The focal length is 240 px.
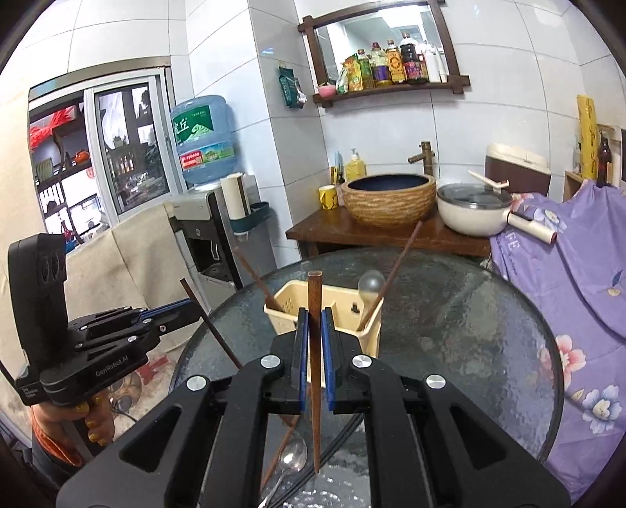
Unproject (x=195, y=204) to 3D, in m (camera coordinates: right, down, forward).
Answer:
(-0.483, -0.198, 0.894)

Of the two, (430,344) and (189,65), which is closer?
(430,344)

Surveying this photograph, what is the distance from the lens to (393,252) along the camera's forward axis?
700 mm

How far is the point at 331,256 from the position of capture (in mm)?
743

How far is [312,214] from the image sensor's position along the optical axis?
45.71 inches

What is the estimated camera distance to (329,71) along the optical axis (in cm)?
100.5

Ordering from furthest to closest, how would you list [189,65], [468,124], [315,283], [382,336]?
1. [189,65]
2. [468,124]
3. [382,336]
4. [315,283]

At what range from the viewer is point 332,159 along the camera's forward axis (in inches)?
49.17

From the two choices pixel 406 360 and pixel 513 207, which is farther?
pixel 513 207

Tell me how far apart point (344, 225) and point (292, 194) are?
27.8 centimetres

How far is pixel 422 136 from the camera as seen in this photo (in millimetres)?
950

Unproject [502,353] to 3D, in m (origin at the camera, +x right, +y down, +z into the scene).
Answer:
(0.331, 0.178, 0.295)

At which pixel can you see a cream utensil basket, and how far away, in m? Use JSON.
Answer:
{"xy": [370, 336], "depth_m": 0.261}

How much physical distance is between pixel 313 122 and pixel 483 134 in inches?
33.35

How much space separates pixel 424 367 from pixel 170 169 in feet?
4.258

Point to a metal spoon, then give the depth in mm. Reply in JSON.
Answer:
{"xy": [292, 455], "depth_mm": 228}

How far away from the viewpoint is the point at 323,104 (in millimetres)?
1086

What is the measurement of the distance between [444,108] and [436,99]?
5.3cm

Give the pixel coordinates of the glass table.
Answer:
[470,321]

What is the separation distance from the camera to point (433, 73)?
0.706m
